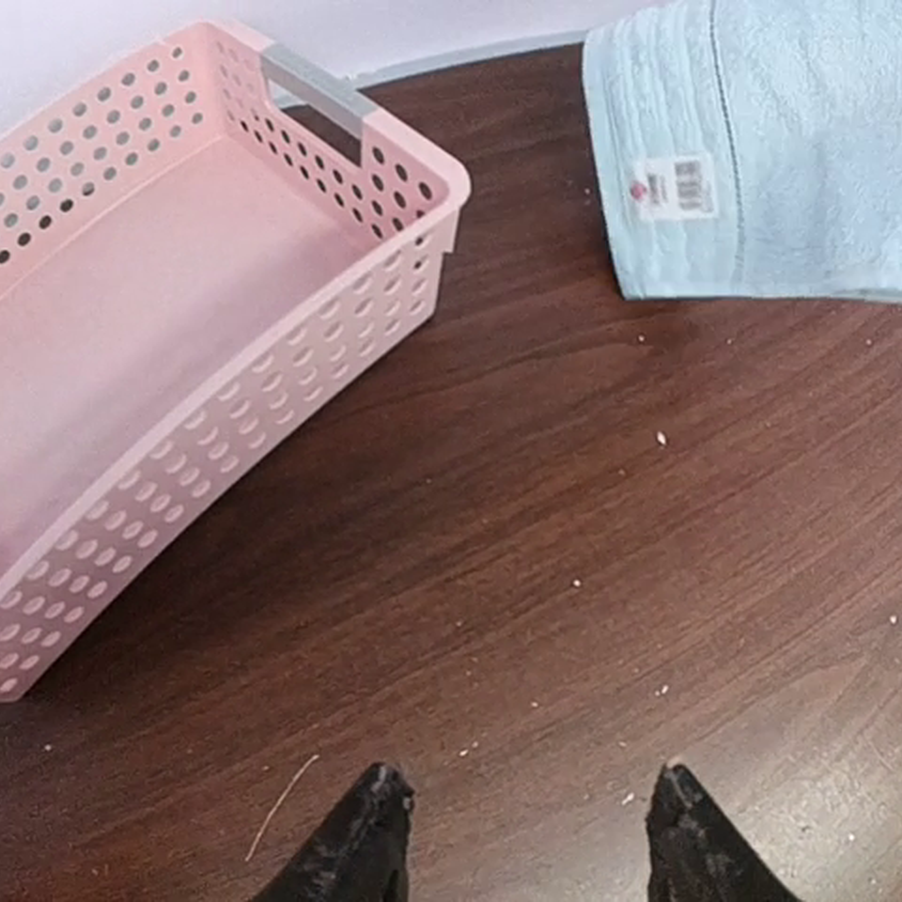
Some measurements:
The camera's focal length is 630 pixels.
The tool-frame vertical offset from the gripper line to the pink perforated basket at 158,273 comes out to 64 mm up.
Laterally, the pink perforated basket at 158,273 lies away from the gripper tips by 188 mm left.
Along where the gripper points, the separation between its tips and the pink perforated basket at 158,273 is 230 mm.
